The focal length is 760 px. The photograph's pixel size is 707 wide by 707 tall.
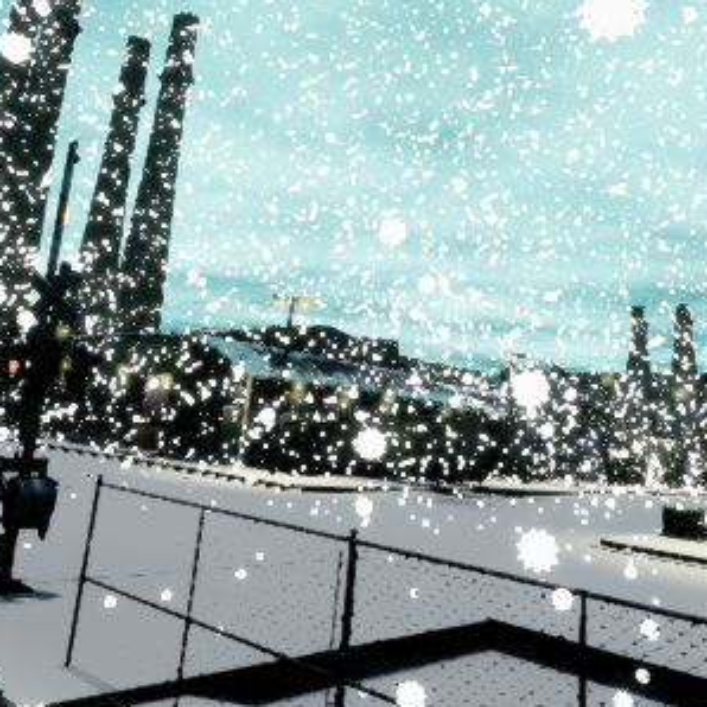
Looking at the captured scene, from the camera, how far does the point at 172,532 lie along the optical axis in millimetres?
21766

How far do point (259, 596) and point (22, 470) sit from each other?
4437 millimetres

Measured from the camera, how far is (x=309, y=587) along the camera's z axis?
1494 cm

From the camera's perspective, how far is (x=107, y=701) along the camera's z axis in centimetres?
866

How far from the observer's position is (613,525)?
36.4 m

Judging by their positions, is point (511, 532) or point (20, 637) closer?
point (20, 637)

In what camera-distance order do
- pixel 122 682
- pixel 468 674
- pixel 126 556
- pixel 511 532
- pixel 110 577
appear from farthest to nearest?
pixel 511 532
pixel 126 556
pixel 110 577
pixel 468 674
pixel 122 682

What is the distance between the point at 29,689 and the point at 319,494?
29.6 meters

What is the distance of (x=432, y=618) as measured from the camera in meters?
13.4

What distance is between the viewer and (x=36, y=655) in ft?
31.5

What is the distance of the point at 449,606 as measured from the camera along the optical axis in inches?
569

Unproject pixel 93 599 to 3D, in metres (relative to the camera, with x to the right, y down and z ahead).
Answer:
(-3.97, 3.61, 12.52)

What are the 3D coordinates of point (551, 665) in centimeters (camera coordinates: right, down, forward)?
(318, 482, 1313)

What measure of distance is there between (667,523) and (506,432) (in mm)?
18639

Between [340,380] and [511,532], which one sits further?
[340,380]

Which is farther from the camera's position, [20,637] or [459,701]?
[459,701]

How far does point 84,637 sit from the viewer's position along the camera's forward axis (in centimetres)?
1052

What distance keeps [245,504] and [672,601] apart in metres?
16.7

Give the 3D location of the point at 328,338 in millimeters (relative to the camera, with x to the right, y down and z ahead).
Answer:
(-1899, -1600, 59216)

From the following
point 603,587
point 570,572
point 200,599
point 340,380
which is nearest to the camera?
point 200,599

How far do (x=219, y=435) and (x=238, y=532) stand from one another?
1164 inches

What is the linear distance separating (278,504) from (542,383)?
1151 inches

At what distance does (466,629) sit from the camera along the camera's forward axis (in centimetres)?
1323
